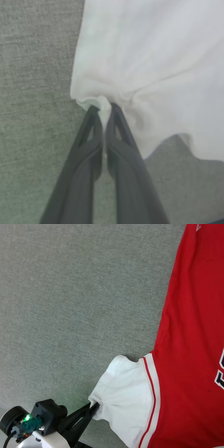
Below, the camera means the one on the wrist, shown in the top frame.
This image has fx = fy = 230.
closer to camera (the surface at (223, 178) vs the white short sleeve near (178, 42))	The white short sleeve near (178, 42).
closer to camera (the surface at (97, 68) vs the surface at (129, 170))	The surface at (129, 170).
closer to camera (the surface at (144, 106) vs the surface at (90, 167))	The surface at (90, 167).
distance the surface at (90, 167) to the white short sleeve near (178, 42)	7.2 centimeters.
the surface at (223, 6) distance to camera	10.9 centimeters.
estimated depth of the surface at (182, 149)	12.3 centimeters.
